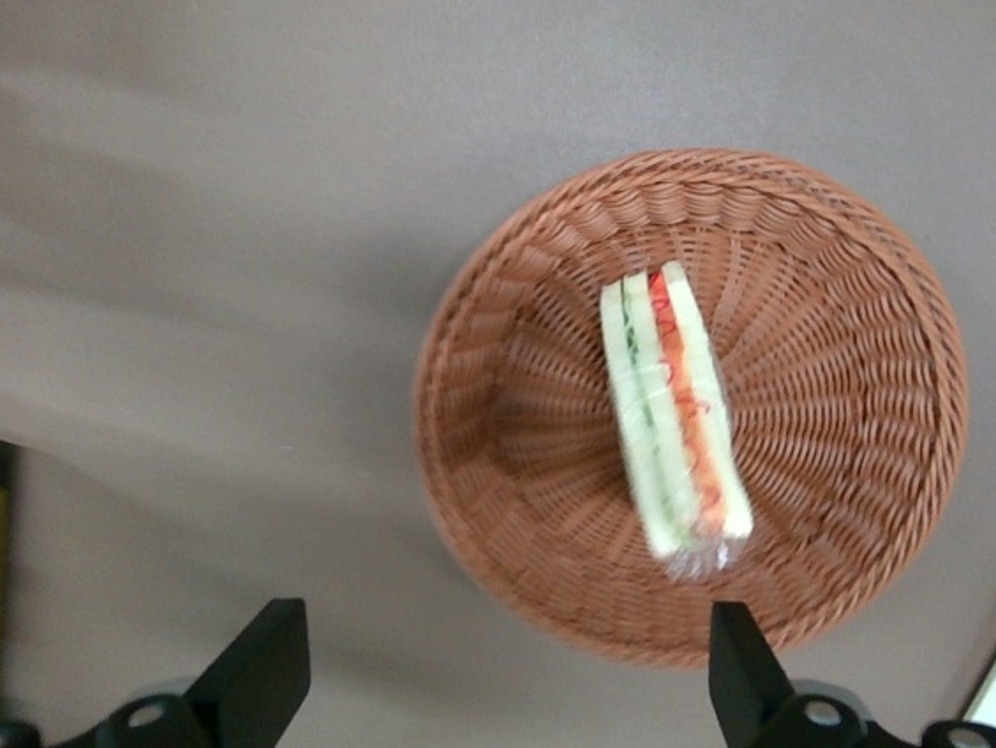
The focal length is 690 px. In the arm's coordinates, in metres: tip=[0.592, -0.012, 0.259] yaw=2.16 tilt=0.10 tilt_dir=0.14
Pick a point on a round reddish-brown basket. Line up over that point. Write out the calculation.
Round reddish-brown basket: at (508, 364)
Spot straight below the gripper: (560, 373)
Gap right in the image: about -0.030 m
Gap up in the image: about 0.006 m
Image right, in the arm's axes = (cos(yaw), sin(yaw)) = (cos(2.16), sin(2.16)) = (-0.556, 0.831)
Image up, in the arm's axes = (-sin(yaw), cos(yaw)) = (-0.831, -0.556)
Move = gap right * image right + gap up * image up = -0.030 * (-0.556, 0.831) + 0.006 * (-0.831, -0.556) = (0.012, -0.028) m
Goal = tip + move = (0.592, -0.012) + (0.012, -0.028) = (0.604, -0.040) m
Distance to move = sqrt(0.012^2 + (-0.028)^2) = 0.030 m
Lined up before the move (within 0.02 m)? 0.030 >= 0.02, so no
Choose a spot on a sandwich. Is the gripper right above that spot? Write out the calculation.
Sandwich: at (676, 427)
Spot straight below the gripper: (560, 373)
Gap right in the image: about 0.057 m
Gap up in the image: about -0.006 m
Image right, in the arm's axes = (cos(yaw), sin(yaw)) = (cos(2.16), sin(2.16)) = (-0.556, 0.831)
Image up, in the arm's axes = (-sin(yaw), cos(yaw)) = (-0.831, -0.556)
Move = gap right * image right + gap up * image up = 0.057 * (-0.556, 0.831) + (-0.006) * (-0.831, -0.556) = (-0.027, 0.051) m
Goal = tip + move = (0.592, -0.012) + (-0.027, 0.051) = (0.565, 0.039) m
Distance to move = sqrt((-0.027)^2 + 0.051^2) = 0.058 m
Lined up (within 0.02 m)? 0.058 >= 0.02, so no
